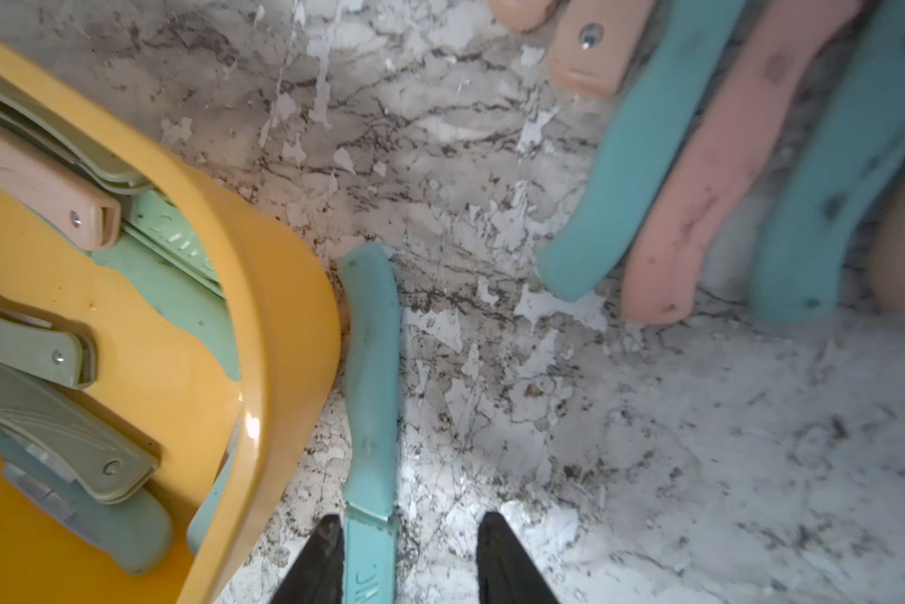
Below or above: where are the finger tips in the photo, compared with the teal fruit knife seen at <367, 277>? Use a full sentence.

In the photo, the finger tips are below the teal fruit knife seen at <367, 277>.

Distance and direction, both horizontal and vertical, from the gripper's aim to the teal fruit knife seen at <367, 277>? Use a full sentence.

In the plane perpendicular to the gripper's axis, the tool must move to align with the teal fruit knife seen at <367, 277> by 0.012 meters left and 0.046 meters up.

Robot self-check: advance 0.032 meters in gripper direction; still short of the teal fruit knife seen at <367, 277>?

yes

